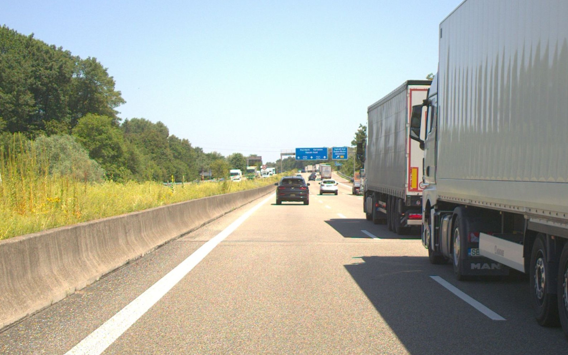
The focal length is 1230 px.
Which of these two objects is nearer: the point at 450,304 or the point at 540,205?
the point at 540,205

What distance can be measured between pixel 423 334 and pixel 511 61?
4.03m

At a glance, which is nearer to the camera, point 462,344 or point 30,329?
point 462,344

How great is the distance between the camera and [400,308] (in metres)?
14.4

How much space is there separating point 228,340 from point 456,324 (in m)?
2.66

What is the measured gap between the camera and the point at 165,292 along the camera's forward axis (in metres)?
16.3

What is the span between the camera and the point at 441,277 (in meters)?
18.9

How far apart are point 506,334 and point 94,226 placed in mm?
7862

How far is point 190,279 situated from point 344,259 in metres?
4.91

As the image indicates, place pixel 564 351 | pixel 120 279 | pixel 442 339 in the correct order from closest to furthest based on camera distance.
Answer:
pixel 564 351 < pixel 442 339 < pixel 120 279

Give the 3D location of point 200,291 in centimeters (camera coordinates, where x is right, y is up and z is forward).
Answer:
(-111, -150, 1633)

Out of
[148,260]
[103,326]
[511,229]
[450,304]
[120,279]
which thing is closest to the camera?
[103,326]

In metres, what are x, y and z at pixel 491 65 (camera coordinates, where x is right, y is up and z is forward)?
(2.73, 1.46, 16.10)

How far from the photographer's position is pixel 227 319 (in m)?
13.2

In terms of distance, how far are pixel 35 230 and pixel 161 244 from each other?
32.4 ft

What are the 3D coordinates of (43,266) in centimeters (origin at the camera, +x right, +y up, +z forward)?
(-281, -103, 1436)

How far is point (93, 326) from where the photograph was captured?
1261cm

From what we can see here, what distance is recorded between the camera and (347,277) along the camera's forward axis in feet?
61.6

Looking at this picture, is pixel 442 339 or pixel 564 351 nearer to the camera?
pixel 564 351

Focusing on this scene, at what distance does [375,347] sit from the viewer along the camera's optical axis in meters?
11.1

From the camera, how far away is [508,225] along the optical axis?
54.0 ft

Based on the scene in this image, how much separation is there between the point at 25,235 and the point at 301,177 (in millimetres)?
58132

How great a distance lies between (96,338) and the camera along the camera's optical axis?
11.6 metres
